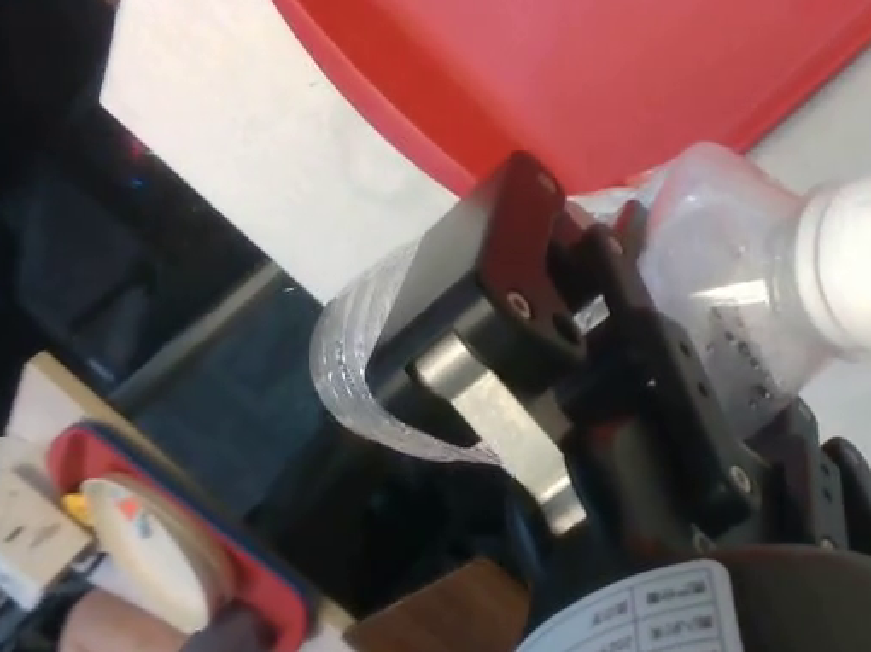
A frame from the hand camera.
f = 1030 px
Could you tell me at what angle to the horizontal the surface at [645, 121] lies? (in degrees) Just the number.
3
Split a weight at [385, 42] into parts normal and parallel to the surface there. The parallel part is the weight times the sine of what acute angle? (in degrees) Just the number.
65
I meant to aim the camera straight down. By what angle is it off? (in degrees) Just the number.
57
